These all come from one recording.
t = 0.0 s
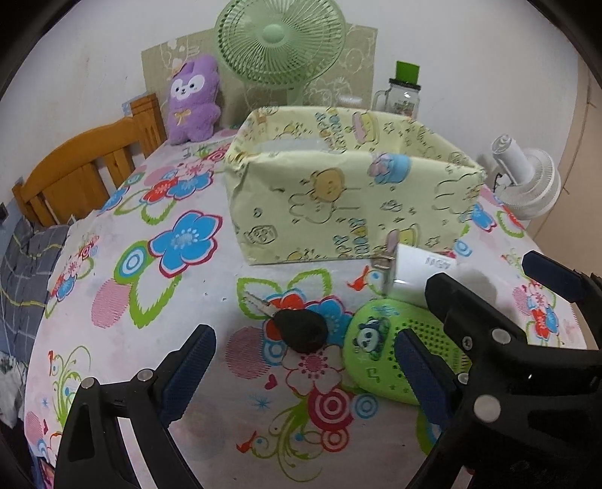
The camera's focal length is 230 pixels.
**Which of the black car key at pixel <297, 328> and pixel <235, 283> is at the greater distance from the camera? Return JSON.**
{"value": "pixel <235, 283>"}

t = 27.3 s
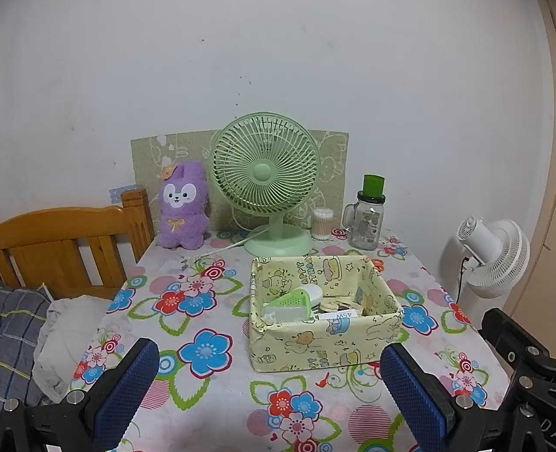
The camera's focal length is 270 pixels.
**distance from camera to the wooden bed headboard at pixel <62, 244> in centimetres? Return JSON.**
{"value_cm": 68.2}

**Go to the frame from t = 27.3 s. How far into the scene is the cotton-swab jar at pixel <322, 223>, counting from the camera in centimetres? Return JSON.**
{"value_cm": 70.4}

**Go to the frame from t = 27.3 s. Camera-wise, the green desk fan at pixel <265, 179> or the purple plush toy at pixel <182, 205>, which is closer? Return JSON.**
{"value": "green desk fan"}

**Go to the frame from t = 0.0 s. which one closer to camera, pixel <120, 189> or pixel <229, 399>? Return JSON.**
{"value": "pixel <229, 399>"}

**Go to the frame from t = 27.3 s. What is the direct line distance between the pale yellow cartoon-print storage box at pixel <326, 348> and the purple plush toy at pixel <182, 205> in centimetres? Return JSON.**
{"value_cm": 48.6}

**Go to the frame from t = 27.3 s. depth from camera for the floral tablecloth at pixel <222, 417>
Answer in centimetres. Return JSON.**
{"value_cm": 25.8}

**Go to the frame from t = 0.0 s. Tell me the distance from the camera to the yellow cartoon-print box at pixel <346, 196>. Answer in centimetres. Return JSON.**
{"value_cm": 14.1}

